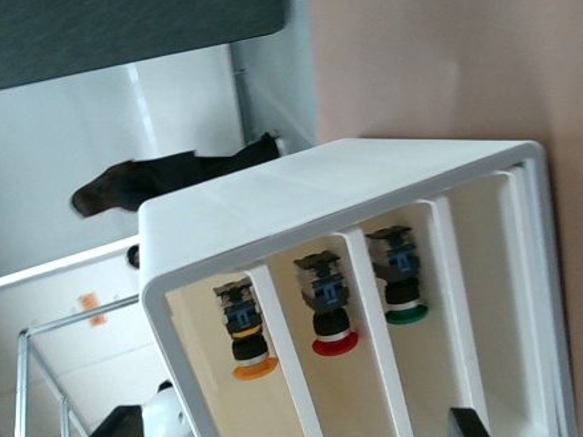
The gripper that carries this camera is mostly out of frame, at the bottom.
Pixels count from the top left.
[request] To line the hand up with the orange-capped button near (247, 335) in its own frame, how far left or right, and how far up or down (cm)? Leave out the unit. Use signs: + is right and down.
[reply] (-5.4, 3.4)
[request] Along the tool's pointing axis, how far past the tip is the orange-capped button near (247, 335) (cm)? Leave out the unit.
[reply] 24.2
